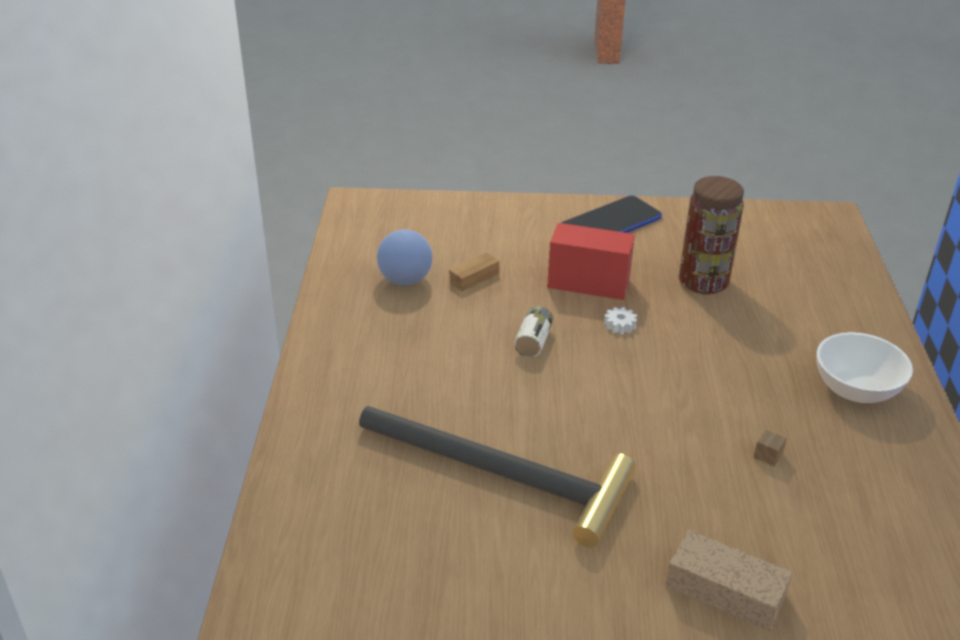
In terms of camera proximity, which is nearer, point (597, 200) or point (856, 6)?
point (597, 200)

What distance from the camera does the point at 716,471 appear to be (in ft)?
3.704

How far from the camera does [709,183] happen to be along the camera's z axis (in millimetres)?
1327

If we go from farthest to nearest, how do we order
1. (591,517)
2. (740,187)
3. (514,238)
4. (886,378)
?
(514,238) → (740,187) → (886,378) → (591,517)

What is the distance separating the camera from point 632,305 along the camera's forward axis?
1.363 metres

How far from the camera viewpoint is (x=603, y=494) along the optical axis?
1064 millimetres

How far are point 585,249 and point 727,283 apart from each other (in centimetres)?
19.4

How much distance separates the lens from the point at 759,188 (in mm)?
3181

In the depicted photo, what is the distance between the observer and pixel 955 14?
430.6cm

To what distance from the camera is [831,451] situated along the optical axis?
1155 millimetres

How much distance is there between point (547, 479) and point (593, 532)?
0.267 ft

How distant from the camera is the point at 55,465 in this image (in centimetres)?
90.3

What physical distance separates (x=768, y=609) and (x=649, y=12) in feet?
12.026

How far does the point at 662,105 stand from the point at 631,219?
221.8 centimetres

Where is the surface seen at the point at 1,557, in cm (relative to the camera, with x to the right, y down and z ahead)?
(-35.9, 17.8, 81.0)

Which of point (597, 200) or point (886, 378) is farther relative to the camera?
point (597, 200)

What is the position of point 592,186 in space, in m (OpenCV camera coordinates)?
(0.331, -0.393, 3.178)
